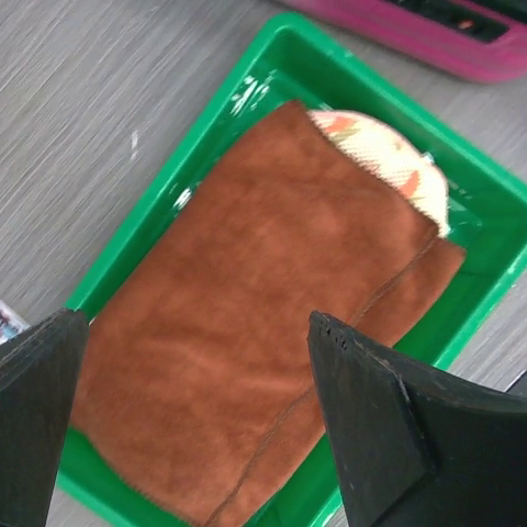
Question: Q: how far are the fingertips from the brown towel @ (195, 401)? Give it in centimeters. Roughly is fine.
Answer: Approx. 17 cm

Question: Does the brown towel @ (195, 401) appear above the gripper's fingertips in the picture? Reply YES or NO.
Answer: NO

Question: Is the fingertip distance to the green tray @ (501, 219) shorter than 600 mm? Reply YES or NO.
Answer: YES

